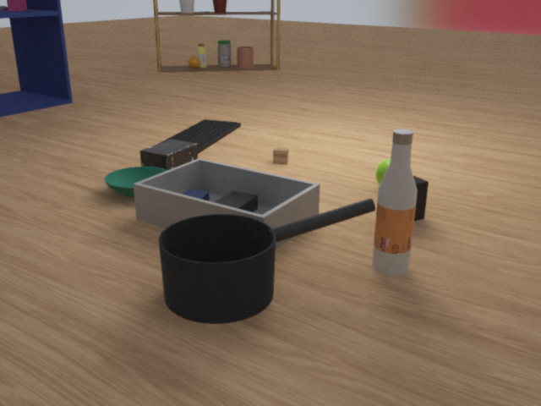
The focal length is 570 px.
**Tell me how far into the scene the pot at (230, 280) sits, measured from the camera. I need it in cm. Roughly is fine. Format: JSON**
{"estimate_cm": 77}

**Camera distance of the block at (281, 155)? I need it in cm. Roughly is fine. Format: JSON**
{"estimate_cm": 146}

**How far is it from the bottle at (396, 210) over to the block at (281, 155)? I need it in cm. Roughly is fine. Format: JSON**
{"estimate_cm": 61}

**Say whether pixel (365, 225) is located less than 300 cm from the camera that shot this. Format: JSON**
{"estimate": true}

**distance from camera to pixel (386, 203)? I need it in cm. Roughly is fine. Format: JSON**
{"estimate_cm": 89}

**Is the bottle at (396, 210) more remote from the camera than pixel (52, 71)? Format: JSON**
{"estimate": false}

**So how far away from us is pixel (195, 233) in this picture? I need it in cm. Roughly is fine. Format: JSON**
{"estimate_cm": 91}

**Give an estimate of the distance between the pot at (230, 280) and pixel (319, 151). I need it in cm. Roughly is fine. Format: JSON**
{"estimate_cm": 86}

